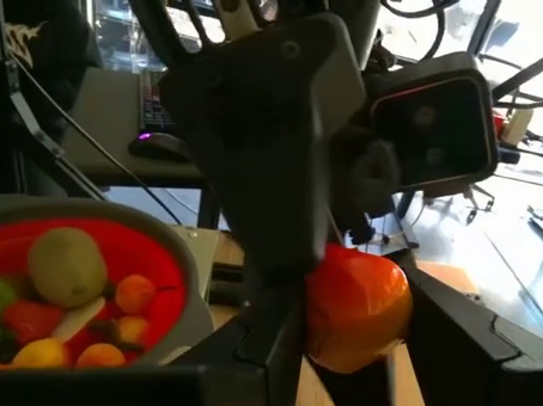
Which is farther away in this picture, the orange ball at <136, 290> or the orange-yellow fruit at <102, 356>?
the orange ball
